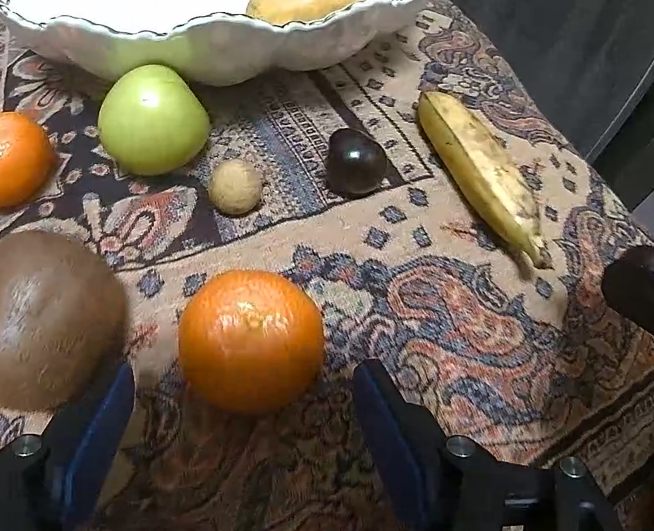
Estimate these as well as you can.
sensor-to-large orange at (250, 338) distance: 11 cm.
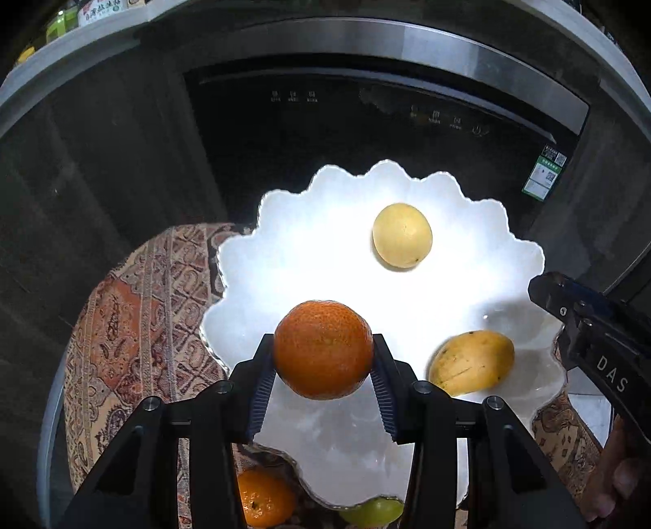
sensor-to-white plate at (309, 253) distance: 22 cm.
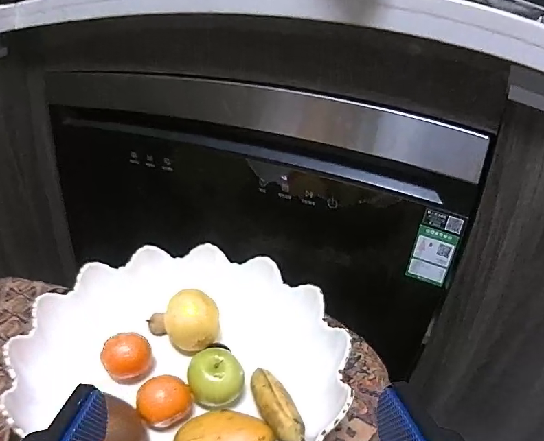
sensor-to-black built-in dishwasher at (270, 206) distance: 50 cm.
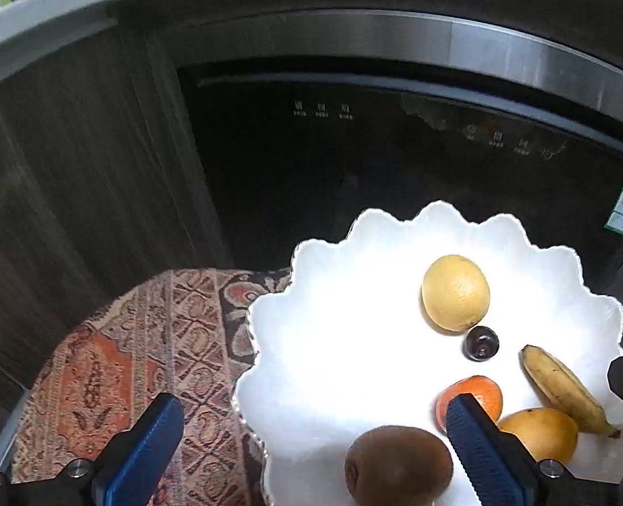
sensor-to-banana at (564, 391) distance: 18 cm.
